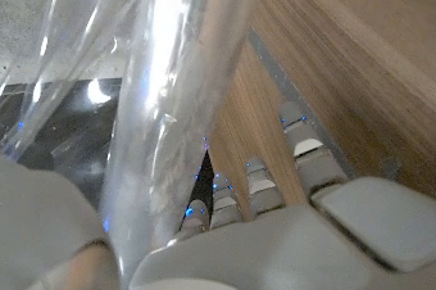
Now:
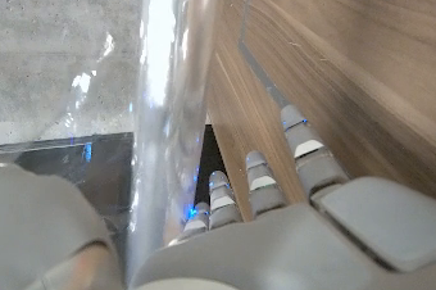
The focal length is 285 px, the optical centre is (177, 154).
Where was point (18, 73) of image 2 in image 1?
out of view
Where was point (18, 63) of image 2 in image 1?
out of view
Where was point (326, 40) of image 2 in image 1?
out of view
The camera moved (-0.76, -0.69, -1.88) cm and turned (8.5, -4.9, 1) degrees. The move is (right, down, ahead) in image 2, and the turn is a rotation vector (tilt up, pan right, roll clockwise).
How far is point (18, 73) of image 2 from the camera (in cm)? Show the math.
In image 1: out of view, so can't triangulate
Depth ≈ 74.3 cm
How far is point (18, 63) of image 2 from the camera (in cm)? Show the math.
In image 1: out of view, so can't triangulate
Depth ≈ 72.8 cm
